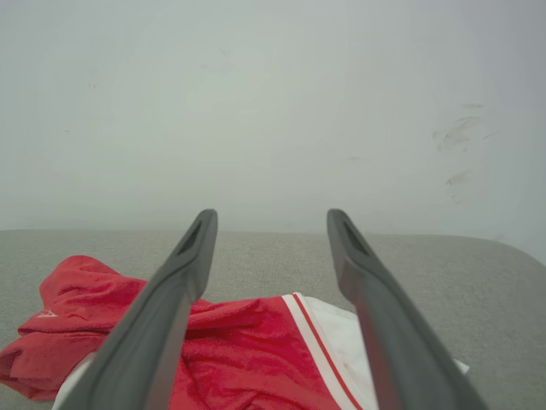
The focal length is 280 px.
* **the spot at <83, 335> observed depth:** 22.6 cm
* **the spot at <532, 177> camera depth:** 55.1 cm
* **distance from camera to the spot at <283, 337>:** 24.5 cm
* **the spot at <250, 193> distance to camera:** 64.2 cm
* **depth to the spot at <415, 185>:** 58.7 cm
